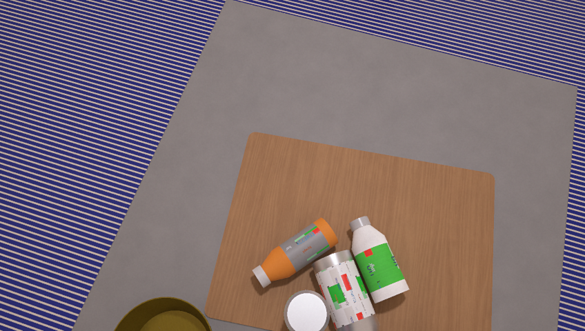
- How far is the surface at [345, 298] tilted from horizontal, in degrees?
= 12
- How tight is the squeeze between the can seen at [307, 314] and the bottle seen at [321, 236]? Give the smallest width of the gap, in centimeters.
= 3.2
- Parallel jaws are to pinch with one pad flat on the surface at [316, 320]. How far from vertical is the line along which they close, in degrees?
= 0
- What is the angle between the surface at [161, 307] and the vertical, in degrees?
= 18
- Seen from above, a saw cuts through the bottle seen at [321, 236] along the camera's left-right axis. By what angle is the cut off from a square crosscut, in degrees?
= 56
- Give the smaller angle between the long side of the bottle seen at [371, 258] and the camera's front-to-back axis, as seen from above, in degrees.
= 21
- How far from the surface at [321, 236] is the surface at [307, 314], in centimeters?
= 14.3
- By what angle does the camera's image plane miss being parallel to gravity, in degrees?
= 68
